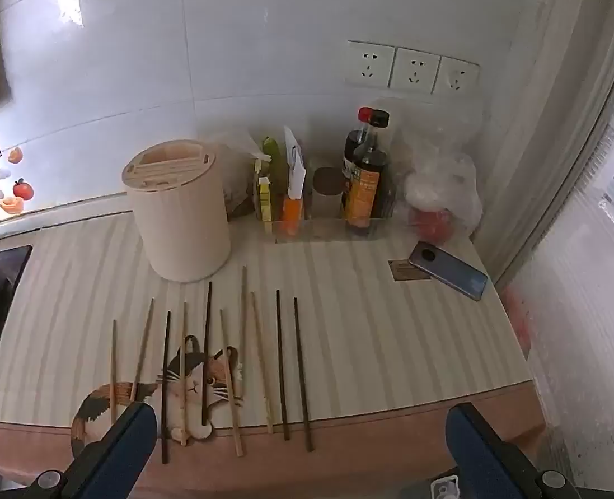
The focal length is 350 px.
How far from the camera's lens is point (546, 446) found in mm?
494

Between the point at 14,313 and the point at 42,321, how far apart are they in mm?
92

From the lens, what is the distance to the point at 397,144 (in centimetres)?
57.2

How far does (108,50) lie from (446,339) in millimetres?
722

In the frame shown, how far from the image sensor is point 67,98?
462 millimetres

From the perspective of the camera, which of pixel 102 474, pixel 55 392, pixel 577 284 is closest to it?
pixel 102 474

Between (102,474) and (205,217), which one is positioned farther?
(205,217)

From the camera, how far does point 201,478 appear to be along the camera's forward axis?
13.60 inches

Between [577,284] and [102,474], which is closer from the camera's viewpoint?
[102,474]

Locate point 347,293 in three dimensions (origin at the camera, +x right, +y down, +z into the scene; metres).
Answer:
(0.065, 0.070, 0.556)

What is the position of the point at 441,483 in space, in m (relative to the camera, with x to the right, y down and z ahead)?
(0.379, 0.623, 0.736)

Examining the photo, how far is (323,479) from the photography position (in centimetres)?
36.1

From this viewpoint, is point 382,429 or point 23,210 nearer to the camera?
point 382,429

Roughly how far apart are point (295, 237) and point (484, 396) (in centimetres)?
41.7

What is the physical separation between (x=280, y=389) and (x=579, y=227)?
0.591 metres

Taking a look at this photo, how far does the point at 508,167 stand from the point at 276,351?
54.0 centimetres

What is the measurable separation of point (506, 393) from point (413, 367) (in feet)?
0.550

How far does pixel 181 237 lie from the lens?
1.566 ft

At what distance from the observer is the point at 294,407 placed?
1.389 ft

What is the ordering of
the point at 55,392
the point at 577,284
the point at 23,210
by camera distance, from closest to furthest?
1. the point at 55,392
2. the point at 577,284
3. the point at 23,210

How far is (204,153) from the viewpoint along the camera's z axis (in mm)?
474

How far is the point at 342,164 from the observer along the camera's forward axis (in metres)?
0.675

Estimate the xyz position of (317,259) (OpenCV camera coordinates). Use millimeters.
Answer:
(17, 17, 599)
